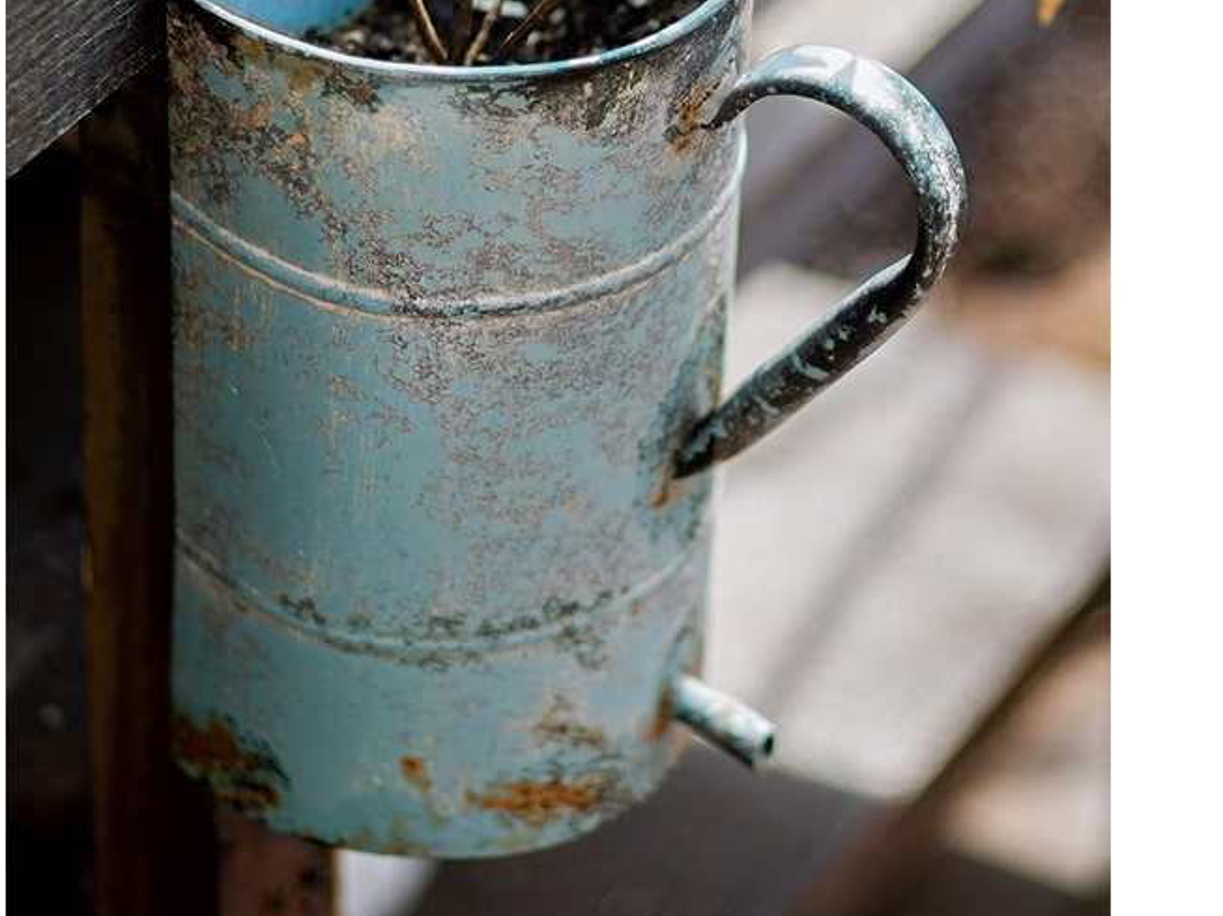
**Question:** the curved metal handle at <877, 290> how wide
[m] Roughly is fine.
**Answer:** 0.07 m

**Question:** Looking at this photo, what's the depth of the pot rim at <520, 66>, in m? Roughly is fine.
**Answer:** 0.86 m

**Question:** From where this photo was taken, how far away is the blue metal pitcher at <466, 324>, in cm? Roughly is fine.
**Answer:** 89 cm

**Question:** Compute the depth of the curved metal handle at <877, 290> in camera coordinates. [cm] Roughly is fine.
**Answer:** 92 cm

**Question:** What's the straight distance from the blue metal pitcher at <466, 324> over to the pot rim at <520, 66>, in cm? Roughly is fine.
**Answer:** 7 cm

